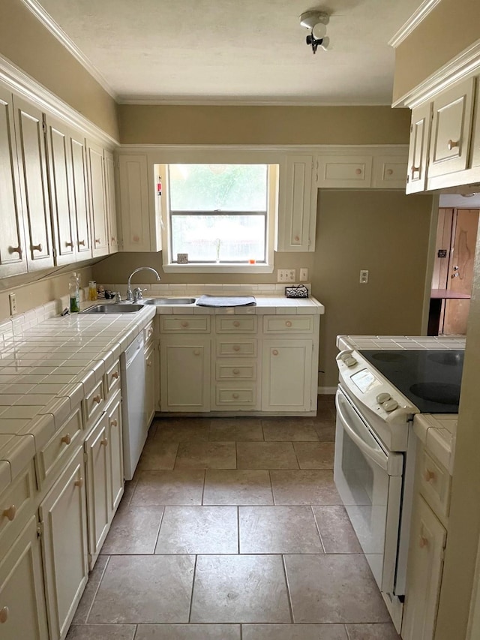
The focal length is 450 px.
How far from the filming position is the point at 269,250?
13.4 ft

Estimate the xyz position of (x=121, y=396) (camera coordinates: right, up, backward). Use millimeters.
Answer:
(-659, -427, -2504)

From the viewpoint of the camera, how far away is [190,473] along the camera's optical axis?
2900 millimetres

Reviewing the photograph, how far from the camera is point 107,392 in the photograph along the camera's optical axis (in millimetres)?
2162

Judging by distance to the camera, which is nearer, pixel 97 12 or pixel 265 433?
pixel 97 12

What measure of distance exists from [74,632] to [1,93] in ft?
7.04

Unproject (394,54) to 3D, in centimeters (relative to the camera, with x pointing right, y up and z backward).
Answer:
(90, 155, -262)

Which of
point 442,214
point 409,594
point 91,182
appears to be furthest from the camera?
point 442,214

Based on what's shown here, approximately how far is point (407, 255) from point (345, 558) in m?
2.71

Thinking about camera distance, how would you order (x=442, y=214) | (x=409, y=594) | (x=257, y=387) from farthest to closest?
(x=442, y=214)
(x=257, y=387)
(x=409, y=594)

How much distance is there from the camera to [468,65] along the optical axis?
5.44ft

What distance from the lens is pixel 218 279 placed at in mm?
4059

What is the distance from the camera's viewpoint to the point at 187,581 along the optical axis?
2.01m

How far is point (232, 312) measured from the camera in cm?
350

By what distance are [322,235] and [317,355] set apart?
1091 mm

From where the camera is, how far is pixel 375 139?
3.72 metres

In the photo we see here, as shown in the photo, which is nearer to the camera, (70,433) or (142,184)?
(70,433)

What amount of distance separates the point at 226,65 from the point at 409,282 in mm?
2378

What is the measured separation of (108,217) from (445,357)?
260 centimetres

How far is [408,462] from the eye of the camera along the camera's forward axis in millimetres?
1580

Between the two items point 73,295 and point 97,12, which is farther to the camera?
point 73,295

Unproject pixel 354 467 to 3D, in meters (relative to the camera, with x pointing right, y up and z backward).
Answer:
(0.53, -0.68, -2.07)

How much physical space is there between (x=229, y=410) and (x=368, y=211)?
2103mm
